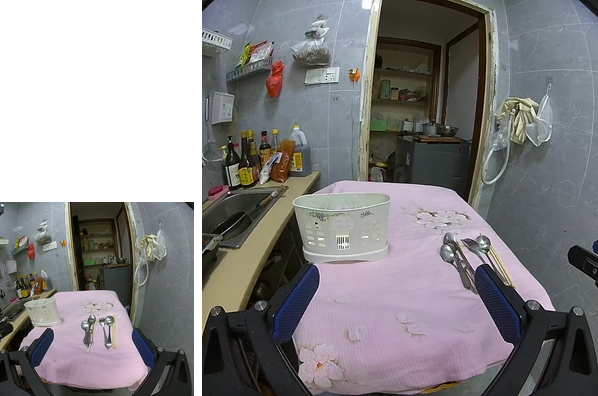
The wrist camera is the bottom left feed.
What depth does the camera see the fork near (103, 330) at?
Somewhere near 14.0 in.
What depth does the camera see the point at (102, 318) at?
Somewhere near 17.3 in.
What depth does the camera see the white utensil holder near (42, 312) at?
Somewhere near 14.2 in.
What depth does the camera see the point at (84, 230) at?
Somewhere near 68.5 in.
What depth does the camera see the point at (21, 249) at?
Somewhere near 26.5 in.
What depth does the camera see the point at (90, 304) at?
Somewhere near 23.1 in.
